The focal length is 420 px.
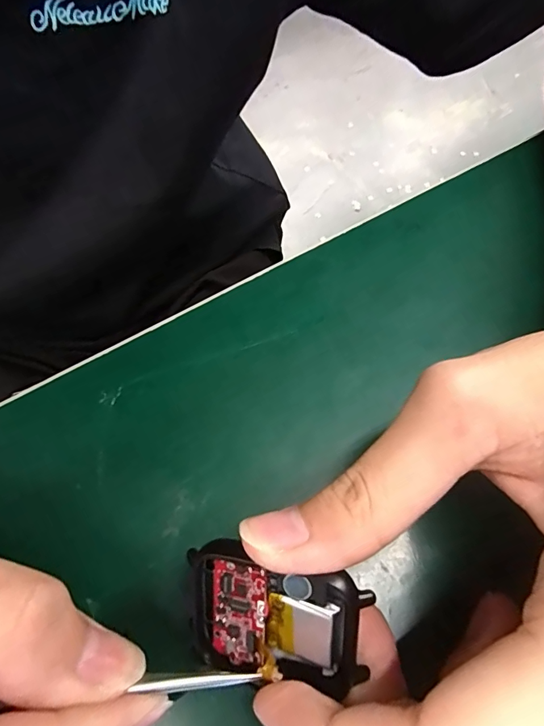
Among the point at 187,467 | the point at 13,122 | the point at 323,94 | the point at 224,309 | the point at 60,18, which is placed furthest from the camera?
the point at 323,94

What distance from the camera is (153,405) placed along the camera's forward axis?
0.520 ft

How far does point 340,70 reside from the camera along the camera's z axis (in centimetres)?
162.8

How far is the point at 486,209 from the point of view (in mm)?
214

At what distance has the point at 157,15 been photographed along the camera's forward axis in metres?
0.21

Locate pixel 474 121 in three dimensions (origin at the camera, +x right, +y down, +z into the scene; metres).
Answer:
(0.746, -0.888, 1.557)

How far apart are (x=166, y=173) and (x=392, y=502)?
231 millimetres

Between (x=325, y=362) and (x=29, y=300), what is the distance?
269mm

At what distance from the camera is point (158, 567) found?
0.13m

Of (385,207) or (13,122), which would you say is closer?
(13,122)

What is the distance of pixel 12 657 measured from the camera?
3.35 inches

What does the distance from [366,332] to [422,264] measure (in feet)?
0.15

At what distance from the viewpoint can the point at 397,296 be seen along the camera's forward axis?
184 mm

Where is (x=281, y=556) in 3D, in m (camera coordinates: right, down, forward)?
(0.002, 0.045, 0.098)

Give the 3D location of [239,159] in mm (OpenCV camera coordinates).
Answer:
(-31, -198, 412)

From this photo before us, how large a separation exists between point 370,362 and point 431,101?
185.4cm

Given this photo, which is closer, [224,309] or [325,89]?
[224,309]

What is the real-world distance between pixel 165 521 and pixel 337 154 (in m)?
1.52

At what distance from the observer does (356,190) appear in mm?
1366

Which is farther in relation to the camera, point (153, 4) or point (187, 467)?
point (153, 4)

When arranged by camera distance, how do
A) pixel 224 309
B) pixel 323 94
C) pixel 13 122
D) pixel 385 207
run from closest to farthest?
pixel 224 309, pixel 13 122, pixel 385 207, pixel 323 94

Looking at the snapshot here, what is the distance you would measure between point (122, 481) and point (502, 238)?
0.645 feet

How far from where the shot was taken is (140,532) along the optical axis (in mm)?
136
